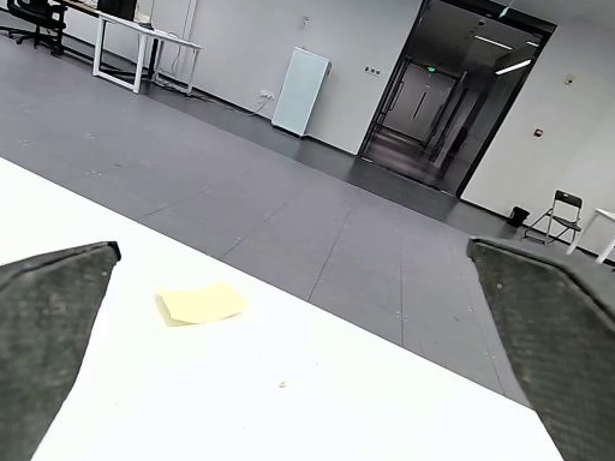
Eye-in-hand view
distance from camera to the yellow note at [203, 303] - 15.0 inches
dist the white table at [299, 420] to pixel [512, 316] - 10.2 inches
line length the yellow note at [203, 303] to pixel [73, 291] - 12.3 inches
